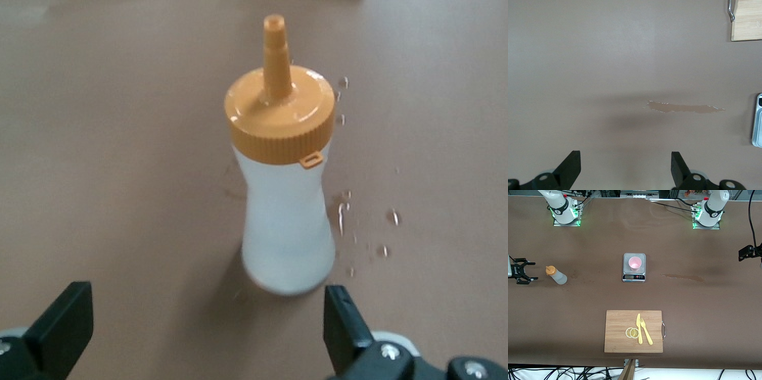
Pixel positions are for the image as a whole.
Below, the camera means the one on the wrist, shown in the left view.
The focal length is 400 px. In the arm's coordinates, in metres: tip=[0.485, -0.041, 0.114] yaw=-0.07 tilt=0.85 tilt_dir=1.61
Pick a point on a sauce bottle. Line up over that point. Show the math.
Sauce bottle: pixel (285, 197)
Spot straight below the gripper: (247, 366)
Offset right in the image ≈ 0.035 m
Offset up in the image ≈ 0.051 m
Image right, in the arm's axes = (cos(yaw), sin(yaw)) = (cos(-0.07), sin(-0.07)) = (0.998, -0.070)
Image up, in the arm's axes = (-sin(yaw), cos(yaw)) = (0.070, 0.998)
Move = offset right × image right + offset up × image up = 0.035 × (0.998, -0.070) + 0.051 × (0.070, 0.998) = (0.039, 0.048) m
New position = tip + move = (0.485, -0.041) + (0.039, 0.048) = (0.524, 0.007) m
Distance to move = √(0.039² + 0.048²) = 0.062 m
Lined up already (within 0.02 m)? 0.062 ≥ 0.02, so no
